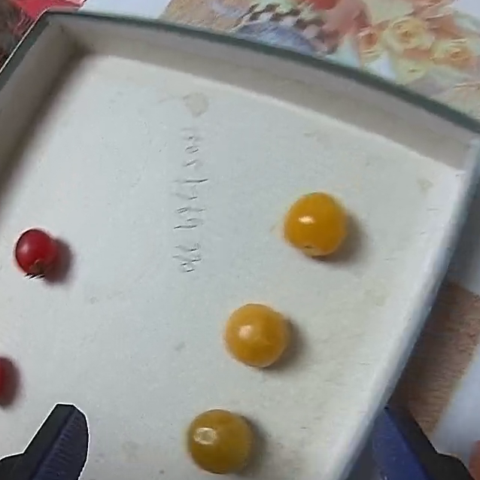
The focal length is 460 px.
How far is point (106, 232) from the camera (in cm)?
19.5
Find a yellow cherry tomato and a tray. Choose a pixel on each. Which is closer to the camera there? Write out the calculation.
Yellow cherry tomato: at (217, 435), depth ≈ 15.1 cm
Tray: at (158, 146), depth ≈ 19.5 cm
Compare the depths: 15.1 < 19.5
Closer: yellow cherry tomato
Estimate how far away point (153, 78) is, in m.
0.203
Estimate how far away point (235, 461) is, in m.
0.153
